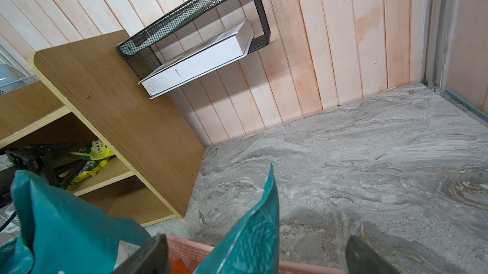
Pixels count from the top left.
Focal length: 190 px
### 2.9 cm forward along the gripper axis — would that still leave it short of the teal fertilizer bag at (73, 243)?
yes

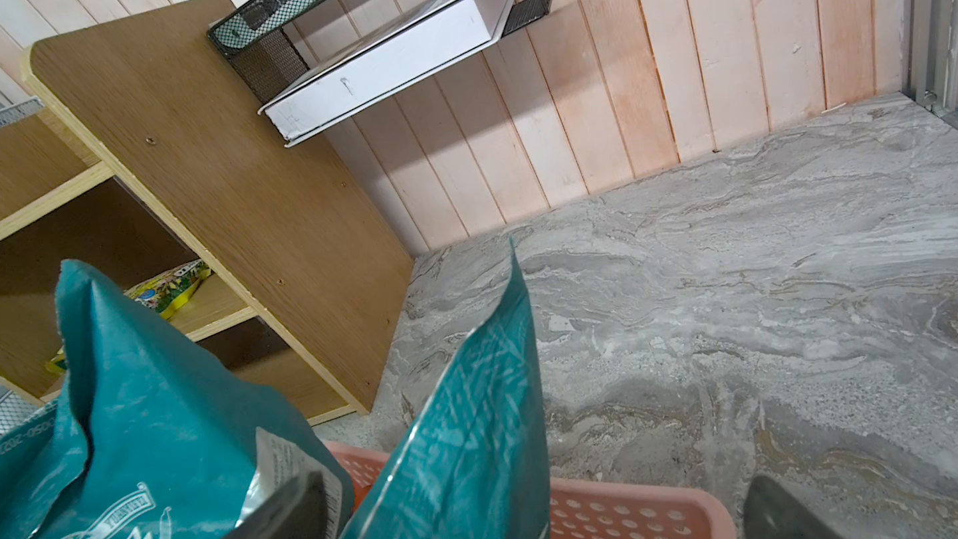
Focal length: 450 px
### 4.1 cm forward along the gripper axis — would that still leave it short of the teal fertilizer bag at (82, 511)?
yes

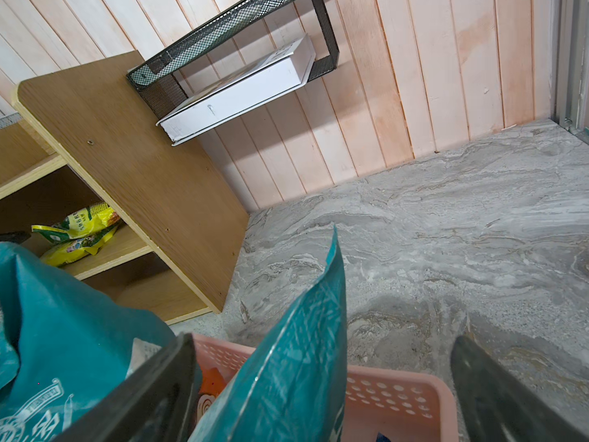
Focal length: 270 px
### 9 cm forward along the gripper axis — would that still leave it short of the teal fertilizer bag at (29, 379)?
no

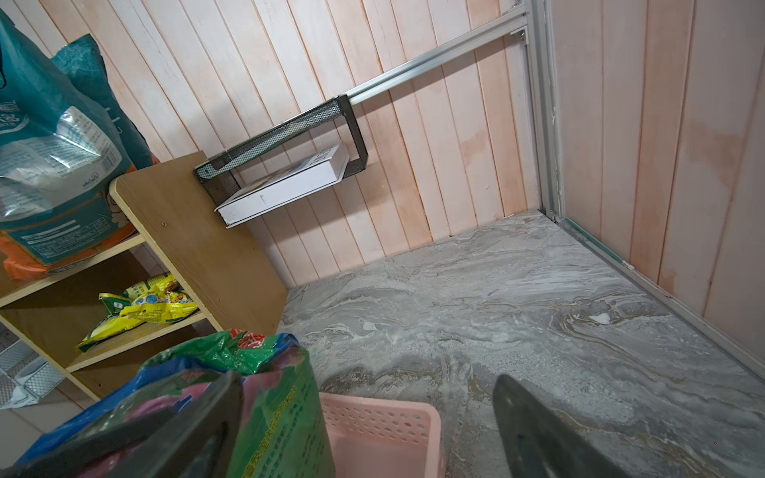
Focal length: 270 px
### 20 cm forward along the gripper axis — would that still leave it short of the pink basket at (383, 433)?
no

